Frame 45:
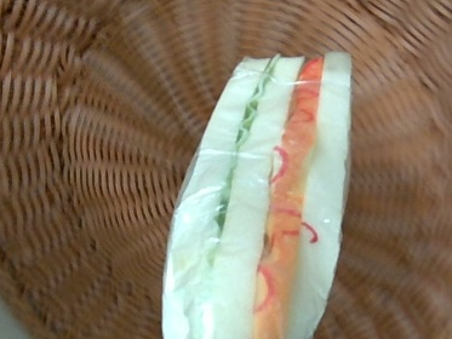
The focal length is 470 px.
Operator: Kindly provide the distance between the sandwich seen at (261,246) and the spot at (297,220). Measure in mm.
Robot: 13 mm.
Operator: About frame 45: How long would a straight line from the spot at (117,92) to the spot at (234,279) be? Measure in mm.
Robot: 185 mm.
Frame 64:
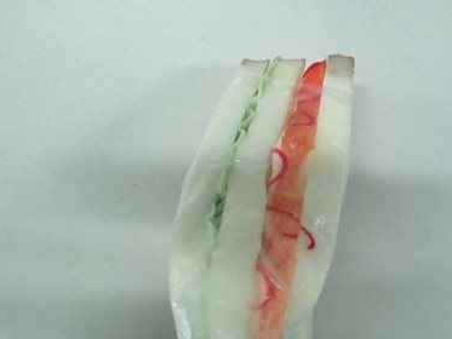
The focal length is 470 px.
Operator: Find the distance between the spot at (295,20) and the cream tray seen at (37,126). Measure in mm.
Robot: 133 mm.
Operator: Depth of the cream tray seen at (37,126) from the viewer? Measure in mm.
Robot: 235 mm.
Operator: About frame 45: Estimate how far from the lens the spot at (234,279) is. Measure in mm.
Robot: 124 mm.
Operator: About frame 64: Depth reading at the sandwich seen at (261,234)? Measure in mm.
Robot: 133 mm.
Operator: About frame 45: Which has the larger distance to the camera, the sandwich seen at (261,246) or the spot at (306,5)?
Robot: The spot at (306,5).
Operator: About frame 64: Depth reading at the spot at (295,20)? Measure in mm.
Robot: 227 mm.
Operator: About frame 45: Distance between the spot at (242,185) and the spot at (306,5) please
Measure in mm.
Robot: 143 mm.
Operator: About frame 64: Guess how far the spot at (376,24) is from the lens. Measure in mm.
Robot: 226 mm.
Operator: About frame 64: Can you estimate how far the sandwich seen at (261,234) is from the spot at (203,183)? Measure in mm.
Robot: 26 mm.
